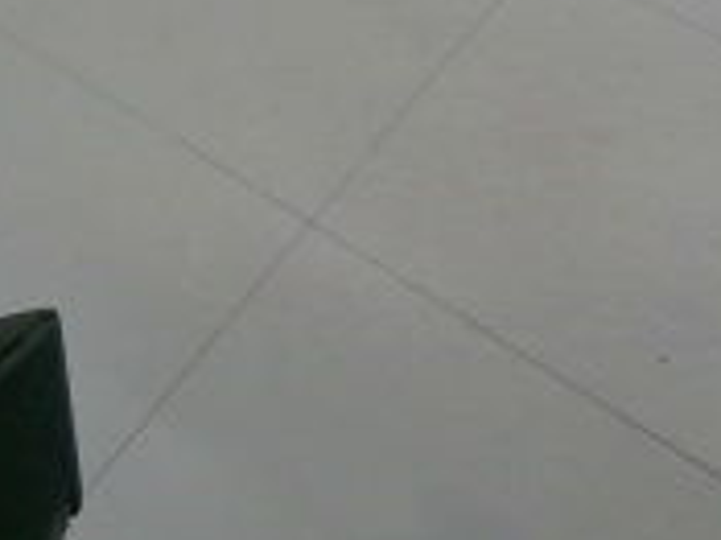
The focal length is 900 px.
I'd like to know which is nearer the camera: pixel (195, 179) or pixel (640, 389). pixel (640, 389)
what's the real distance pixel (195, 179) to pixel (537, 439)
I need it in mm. about 95 millimetres
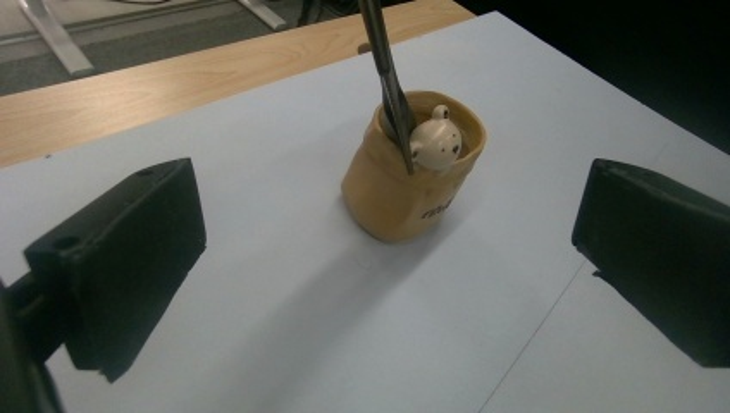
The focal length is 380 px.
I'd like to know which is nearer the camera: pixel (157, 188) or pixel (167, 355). pixel (157, 188)
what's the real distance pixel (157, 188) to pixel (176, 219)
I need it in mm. about 8 millimetres
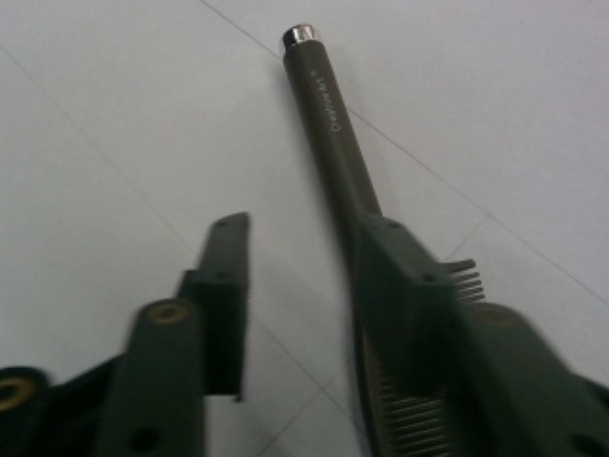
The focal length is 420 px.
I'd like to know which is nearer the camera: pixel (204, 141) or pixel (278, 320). pixel (278, 320)
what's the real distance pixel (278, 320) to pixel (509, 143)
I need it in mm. about 117 millimetres
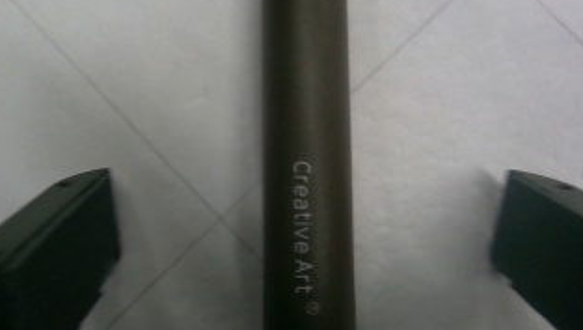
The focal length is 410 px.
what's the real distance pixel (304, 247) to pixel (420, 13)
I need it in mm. about 64 millimetres
